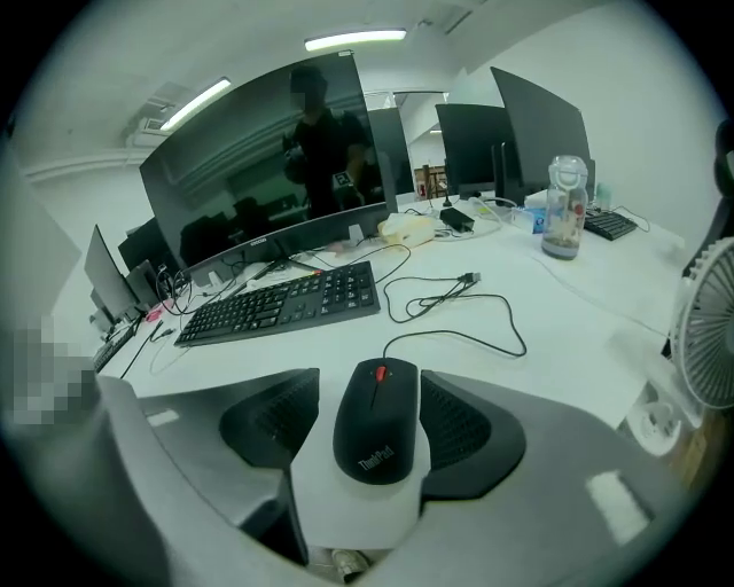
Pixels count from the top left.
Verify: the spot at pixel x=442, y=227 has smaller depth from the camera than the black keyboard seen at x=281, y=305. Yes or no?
no
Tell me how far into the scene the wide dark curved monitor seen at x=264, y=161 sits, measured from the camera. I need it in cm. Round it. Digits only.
27
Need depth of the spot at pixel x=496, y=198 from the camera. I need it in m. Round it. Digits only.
0.51
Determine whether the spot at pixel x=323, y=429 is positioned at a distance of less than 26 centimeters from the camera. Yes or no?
yes
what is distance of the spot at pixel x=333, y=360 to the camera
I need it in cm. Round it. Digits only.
19
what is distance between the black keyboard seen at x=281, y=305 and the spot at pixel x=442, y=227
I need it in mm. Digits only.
457
